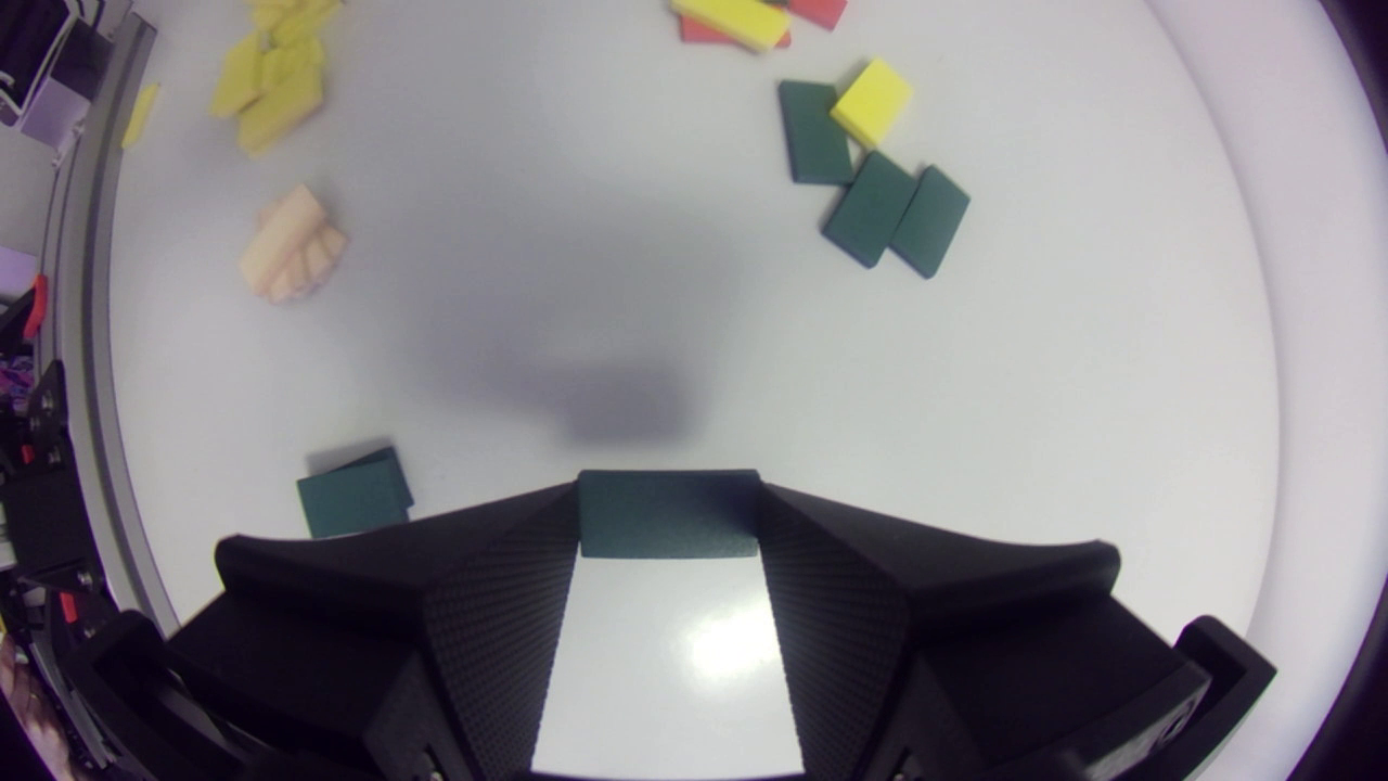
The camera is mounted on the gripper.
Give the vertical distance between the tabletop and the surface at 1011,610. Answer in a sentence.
Relative to the tabletop, the height of the surface at 1011,610 is 10.8 cm.
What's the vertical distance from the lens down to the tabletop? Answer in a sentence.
The lens's height over the tabletop is 15.3 cm.
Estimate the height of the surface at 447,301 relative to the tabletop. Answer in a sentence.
The surface at 447,301 is 0.0 cm above the tabletop.
